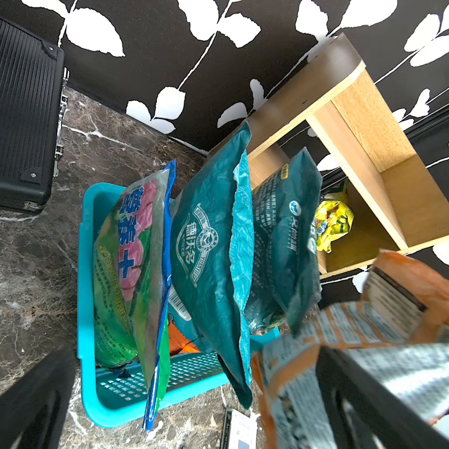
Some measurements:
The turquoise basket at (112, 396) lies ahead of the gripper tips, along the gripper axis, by 9.9 cm.
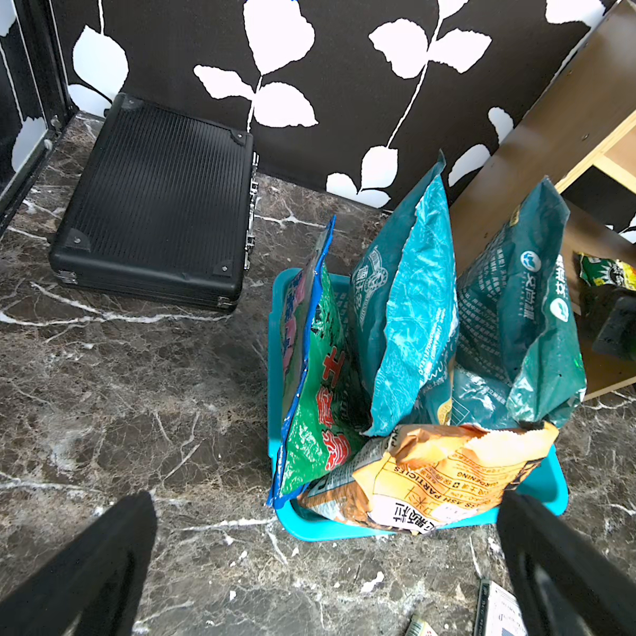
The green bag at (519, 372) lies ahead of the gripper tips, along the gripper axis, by 14.8 cm.
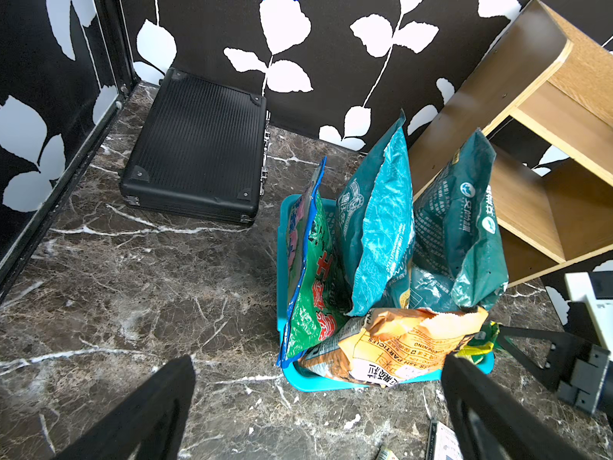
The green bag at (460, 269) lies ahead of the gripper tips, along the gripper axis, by 14.7 cm.
